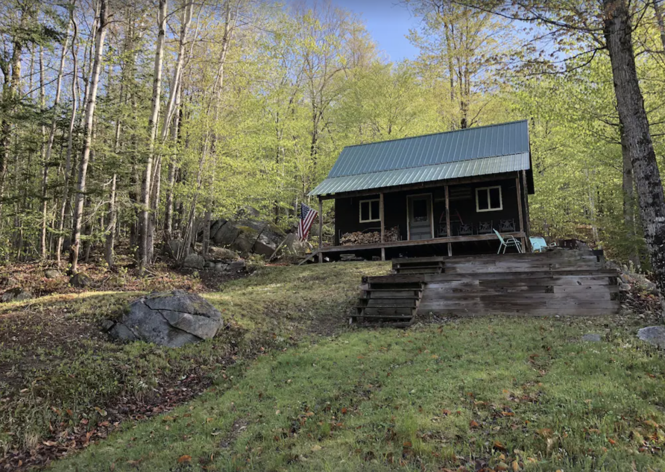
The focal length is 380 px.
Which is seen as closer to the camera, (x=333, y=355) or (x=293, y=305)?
(x=333, y=355)

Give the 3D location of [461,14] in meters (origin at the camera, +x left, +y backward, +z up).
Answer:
(-2.69, -8.00, 4.60)

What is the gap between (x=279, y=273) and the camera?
15.8 m

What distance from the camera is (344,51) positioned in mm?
29953

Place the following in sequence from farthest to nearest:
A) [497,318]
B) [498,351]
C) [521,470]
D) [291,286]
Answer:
1. [291,286]
2. [497,318]
3. [498,351]
4. [521,470]

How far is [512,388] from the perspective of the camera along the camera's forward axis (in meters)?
4.65

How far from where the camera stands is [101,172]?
43.0ft

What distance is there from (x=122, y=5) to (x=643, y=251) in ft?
63.9

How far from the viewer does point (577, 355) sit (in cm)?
555

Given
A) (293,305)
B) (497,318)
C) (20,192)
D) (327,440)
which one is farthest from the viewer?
(20,192)

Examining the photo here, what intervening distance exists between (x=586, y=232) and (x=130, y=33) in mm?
30589

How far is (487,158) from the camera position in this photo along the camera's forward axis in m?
16.6

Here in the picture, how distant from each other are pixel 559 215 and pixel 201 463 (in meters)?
24.9

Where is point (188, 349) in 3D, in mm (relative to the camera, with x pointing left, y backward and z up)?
(2600, -6953, -2043)

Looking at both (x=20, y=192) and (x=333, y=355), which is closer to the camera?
(x=333, y=355)

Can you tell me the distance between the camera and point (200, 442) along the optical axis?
425 cm

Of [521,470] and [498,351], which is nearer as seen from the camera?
[521,470]

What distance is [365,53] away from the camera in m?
30.8

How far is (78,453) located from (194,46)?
20.7 meters

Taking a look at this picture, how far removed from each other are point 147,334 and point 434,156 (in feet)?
49.4

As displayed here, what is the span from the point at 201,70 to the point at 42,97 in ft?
23.8

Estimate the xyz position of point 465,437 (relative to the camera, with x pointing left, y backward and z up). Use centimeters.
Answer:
(-126, -365, -192)

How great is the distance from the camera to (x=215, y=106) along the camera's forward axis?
18.6 metres
